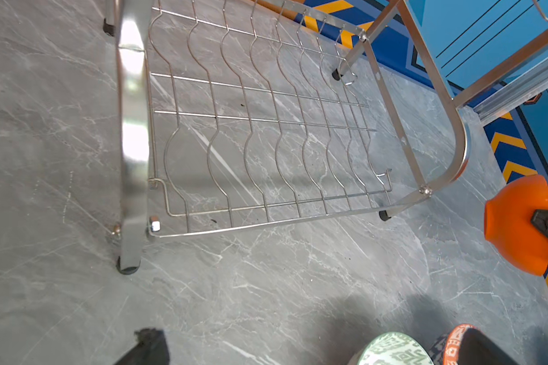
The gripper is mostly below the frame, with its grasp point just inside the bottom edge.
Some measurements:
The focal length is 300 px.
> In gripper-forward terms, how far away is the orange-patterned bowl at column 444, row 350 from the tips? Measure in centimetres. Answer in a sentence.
The forward offset of the orange-patterned bowl at column 444, row 350 from the gripper's fingertips along the tool axis is 14.0 cm.
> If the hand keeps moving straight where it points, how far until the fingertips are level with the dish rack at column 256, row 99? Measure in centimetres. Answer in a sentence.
Projected onto the approach axis, the distance from the fingertips to the dish rack at column 256, row 99 comes to 32.4 cm.
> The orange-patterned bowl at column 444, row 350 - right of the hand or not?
Yes
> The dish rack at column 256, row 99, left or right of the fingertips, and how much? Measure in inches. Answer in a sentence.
Relative to the jaws, the side-to-side position of the dish rack at column 256, row 99 is 2.8 in left.
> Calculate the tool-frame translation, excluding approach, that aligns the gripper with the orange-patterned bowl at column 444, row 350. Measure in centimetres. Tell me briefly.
Go 13.6 cm right and 20.5 cm down.
